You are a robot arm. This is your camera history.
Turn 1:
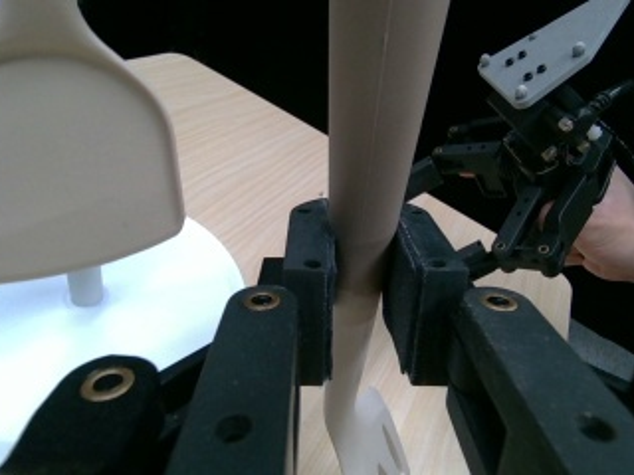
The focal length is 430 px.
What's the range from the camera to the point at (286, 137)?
The image puts the point at (286, 137) at a depth of 528 millimetres.

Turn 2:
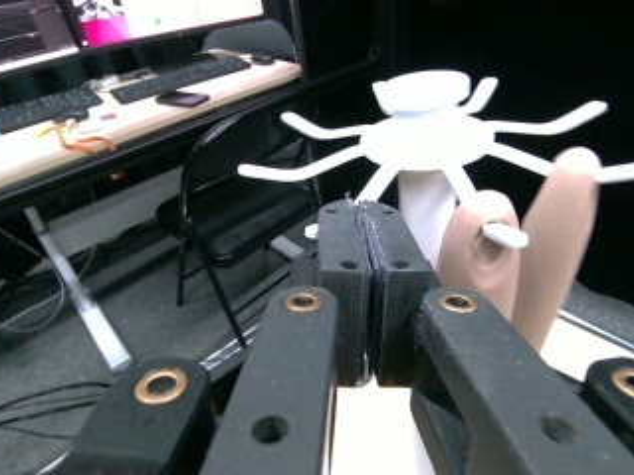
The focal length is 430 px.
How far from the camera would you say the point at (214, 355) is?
The point at (214, 355) appears at a camera distance of 1413 millimetres.

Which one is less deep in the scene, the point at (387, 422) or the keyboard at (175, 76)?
Weighing the point at (387, 422) against the keyboard at (175, 76) for camera distance, the nearer is the point at (387, 422).

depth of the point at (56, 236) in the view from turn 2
The camera is separated from the point at (56, 236) in the view from turn 2 by 1459 millimetres.

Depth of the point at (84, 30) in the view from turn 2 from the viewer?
In camera coordinates, the point at (84, 30) in the view from turn 2 has a depth of 1323 millimetres.

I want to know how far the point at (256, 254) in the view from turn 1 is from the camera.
The z-distance from the camera to the point at (256, 254) in the view from turn 1 is 366 millimetres.

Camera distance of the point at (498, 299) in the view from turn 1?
The point at (498, 299) in the view from turn 1 appears at a camera distance of 76 millimetres.

